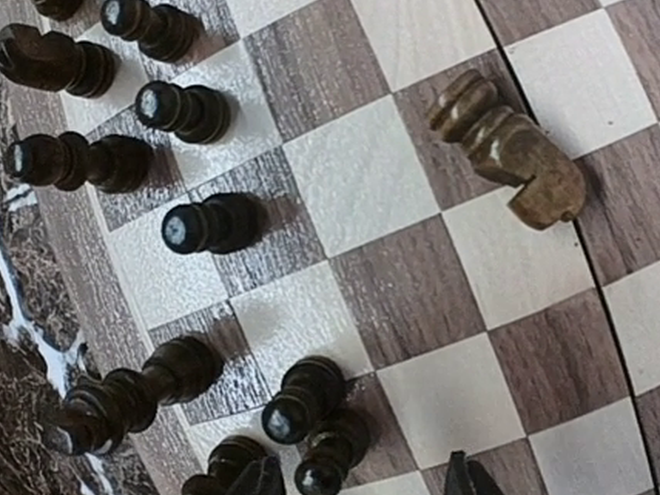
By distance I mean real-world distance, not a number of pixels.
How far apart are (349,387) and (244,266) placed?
0.041 meters

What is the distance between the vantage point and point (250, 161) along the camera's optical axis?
0.434ft

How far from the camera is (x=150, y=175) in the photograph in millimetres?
141

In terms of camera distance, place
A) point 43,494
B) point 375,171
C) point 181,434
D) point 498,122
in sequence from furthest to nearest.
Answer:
1. point 43,494
2. point 181,434
3. point 375,171
4. point 498,122

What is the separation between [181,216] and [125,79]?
0.191ft

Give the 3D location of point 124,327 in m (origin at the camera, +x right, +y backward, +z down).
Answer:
(-0.062, -0.149, 0.024)

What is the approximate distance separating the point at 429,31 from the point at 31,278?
172mm

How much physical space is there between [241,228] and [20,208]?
0.118 m

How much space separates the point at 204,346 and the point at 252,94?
6.9cm

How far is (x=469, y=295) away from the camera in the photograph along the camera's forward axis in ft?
0.400

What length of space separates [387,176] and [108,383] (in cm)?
8.0

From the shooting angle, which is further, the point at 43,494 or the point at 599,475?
the point at 43,494

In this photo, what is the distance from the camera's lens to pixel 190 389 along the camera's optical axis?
0.132 m

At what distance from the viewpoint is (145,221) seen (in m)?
0.143

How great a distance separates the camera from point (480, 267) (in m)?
0.121

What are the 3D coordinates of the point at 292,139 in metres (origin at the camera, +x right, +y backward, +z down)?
(-0.009, -0.129, -0.027)

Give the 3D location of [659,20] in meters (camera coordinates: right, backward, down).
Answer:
(0.080, -0.102, -0.054)

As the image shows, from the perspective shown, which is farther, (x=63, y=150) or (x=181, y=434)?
(x=181, y=434)

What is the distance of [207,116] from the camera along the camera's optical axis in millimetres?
125

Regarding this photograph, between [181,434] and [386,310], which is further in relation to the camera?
[181,434]

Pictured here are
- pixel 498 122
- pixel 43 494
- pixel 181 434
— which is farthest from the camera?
pixel 43 494

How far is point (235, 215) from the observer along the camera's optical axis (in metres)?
0.126

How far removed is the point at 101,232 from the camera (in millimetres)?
148
